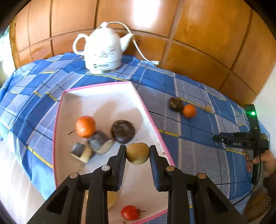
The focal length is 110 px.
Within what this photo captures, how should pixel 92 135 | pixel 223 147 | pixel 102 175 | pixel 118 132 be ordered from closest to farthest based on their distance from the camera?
pixel 102 175
pixel 92 135
pixel 118 132
pixel 223 147

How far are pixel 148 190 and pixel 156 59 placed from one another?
53.2cm

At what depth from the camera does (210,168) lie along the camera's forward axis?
0.616 ft

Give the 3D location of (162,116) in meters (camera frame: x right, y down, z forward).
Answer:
(0.064, -0.009, 0.262)

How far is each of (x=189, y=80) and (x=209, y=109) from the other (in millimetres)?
205

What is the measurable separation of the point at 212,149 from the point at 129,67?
42.3 centimetres

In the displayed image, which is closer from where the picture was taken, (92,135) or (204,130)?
(92,135)

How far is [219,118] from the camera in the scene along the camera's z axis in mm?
316

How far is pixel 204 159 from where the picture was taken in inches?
7.96

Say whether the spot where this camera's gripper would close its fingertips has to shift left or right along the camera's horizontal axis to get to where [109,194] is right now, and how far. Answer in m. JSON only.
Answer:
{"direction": "left", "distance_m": 0.037}

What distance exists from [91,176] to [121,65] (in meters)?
0.44

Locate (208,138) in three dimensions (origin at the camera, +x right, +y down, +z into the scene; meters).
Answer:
(0.199, 0.052, 0.247)

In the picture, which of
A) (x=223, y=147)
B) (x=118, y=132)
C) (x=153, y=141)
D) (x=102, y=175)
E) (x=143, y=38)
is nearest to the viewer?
(x=102, y=175)

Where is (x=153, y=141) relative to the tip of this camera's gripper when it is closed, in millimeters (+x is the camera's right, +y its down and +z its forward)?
(32, 6, 72)

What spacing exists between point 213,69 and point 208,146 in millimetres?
443

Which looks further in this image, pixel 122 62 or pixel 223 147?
pixel 122 62

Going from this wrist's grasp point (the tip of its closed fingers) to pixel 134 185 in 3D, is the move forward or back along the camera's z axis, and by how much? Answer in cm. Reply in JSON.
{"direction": "forward", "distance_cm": 1.9}

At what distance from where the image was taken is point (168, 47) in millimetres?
406

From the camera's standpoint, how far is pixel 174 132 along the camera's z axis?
0.779ft

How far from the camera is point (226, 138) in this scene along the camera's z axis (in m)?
0.20

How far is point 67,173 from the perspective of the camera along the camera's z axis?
0.449 feet

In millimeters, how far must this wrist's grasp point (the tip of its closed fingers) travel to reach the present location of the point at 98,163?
84

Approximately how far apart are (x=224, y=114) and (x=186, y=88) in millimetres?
212

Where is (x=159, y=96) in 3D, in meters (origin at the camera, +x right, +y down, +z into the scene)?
(0.067, -0.072, 0.312)

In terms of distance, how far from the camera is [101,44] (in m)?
0.27

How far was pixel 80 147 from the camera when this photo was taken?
0.465 ft

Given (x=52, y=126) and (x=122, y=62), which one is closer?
(x=52, y=126)
